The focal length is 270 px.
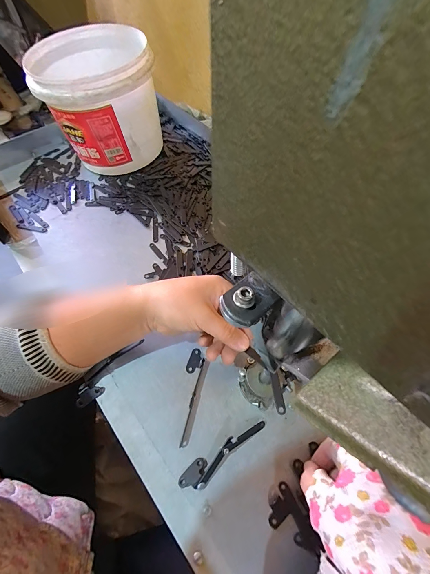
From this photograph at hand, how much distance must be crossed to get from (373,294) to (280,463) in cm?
26.9

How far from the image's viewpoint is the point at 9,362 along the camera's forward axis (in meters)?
0.259

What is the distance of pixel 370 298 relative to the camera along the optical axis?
2.48 inches

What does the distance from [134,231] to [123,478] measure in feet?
1.450

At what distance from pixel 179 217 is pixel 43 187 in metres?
0.260

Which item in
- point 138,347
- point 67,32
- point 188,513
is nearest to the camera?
point 188,513

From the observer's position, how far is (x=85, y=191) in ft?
1.544

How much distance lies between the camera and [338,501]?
0.613 feet

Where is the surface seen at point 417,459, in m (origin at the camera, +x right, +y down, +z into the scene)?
(0.065, 0.056, 0.089)

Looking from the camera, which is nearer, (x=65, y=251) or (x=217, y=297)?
(x=217, y=297)

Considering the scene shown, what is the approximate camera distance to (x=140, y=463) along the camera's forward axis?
268 mm

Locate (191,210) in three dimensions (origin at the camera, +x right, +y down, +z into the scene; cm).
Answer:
(-3.9, -12.4, 44.1)

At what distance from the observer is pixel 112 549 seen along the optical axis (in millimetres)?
404

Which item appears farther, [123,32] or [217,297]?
[123,32]

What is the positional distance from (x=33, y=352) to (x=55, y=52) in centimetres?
49.3

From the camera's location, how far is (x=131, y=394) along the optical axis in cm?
29.9

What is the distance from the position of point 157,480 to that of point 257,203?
0.939ft

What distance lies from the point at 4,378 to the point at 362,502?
1.029 ft

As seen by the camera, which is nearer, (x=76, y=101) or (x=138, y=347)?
(x=138, y=347)

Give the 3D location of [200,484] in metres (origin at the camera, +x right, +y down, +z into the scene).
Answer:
(-0.013, 0.183, 0.255)

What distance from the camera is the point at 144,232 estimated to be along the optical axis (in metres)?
0.422

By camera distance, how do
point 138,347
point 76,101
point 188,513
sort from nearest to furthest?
point 188,513 < point 138,347 < point 76,101

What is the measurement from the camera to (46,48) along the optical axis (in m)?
0.424
